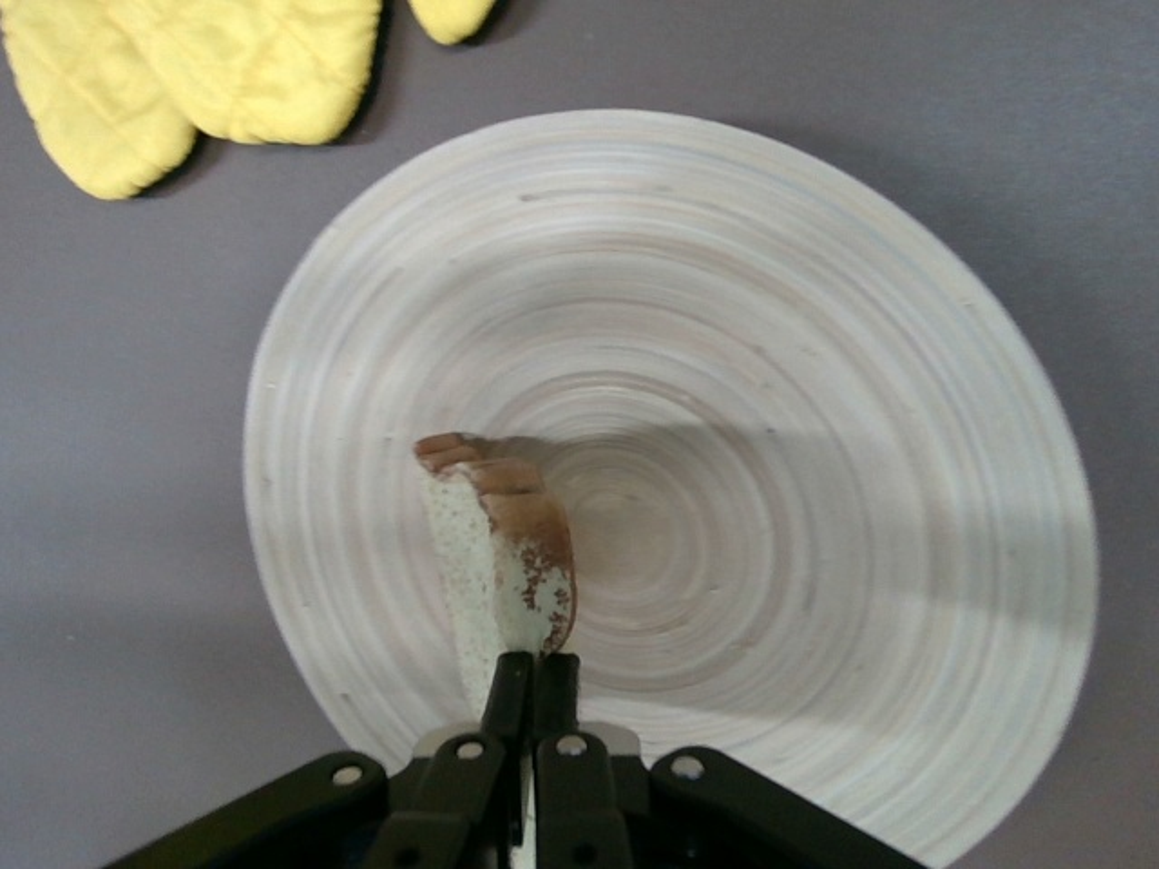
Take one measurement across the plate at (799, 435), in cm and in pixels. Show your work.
Real span ≈ 28.5 cm
Edge pixels: (251, 391), (1092, 541)
Span in pixels = √((1092 - 251)² + (541 - 391)²) = 854 px
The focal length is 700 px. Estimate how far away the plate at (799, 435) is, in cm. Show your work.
Depth = focal length × real span / span in pixels = 700 × 28.5 / 854 = 23.4 cm
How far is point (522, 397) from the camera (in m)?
0.27
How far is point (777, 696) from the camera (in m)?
0.26
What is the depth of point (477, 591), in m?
0.21
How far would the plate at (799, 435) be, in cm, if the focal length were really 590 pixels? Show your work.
Depth = focal length × real span / span in pixels = 590 × 28.5 / 854 = 19.7 cm
